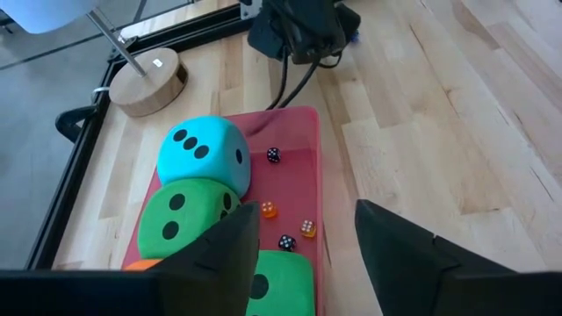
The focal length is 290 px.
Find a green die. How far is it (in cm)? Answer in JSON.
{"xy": [190, 204], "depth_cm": 26.0}
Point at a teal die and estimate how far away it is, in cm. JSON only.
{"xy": [204, 150], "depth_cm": 28.9}
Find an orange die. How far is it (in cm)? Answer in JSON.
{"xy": [309, 226], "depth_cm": 29.5}
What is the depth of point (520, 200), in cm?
26.3
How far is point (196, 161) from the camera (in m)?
0.285
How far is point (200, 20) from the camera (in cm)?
57.2
